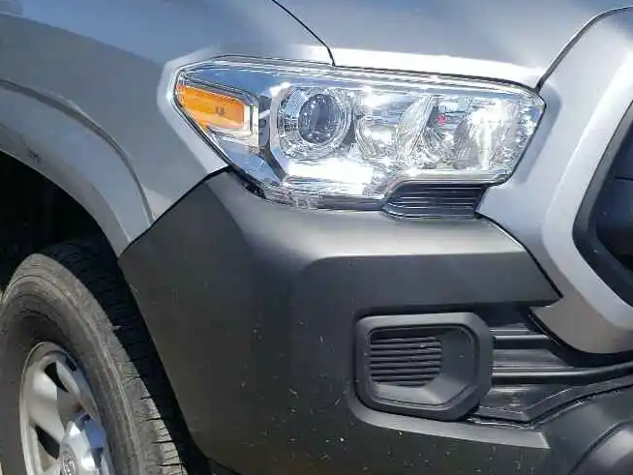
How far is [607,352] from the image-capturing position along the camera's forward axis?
205 centimetres

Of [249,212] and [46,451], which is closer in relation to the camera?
[249,212]

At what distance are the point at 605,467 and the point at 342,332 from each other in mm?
481

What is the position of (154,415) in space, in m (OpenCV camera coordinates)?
(-0.30, 0.33, 2.31)

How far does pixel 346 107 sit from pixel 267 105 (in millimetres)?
130

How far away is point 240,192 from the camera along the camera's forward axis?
201 centimetres

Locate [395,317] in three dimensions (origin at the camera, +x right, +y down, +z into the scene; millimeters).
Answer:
(125, 126, 1960)

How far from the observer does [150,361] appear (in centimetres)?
234

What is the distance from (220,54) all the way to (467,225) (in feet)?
1.70

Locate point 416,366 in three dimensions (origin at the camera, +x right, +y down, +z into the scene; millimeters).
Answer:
(162, 207, 2004)

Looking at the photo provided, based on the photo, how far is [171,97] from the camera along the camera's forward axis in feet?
7.06

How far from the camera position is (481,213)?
1.99 meters

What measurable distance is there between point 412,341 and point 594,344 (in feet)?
1.01

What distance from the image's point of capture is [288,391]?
199 cm

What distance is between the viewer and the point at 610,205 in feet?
6.62

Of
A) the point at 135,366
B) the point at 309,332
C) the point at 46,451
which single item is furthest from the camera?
the point at 46,451

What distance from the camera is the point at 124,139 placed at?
2.23m

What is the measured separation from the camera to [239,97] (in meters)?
2.06

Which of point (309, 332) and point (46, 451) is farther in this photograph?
point (46, 451)

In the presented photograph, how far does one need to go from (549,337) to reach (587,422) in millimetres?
151

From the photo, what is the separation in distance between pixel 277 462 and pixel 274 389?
143mm

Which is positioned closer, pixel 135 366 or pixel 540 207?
pixel 540 207

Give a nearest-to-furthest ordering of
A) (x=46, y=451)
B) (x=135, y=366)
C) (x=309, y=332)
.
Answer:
(x=309, y=332) < (x=135, y=366) < (x=46, y=451)
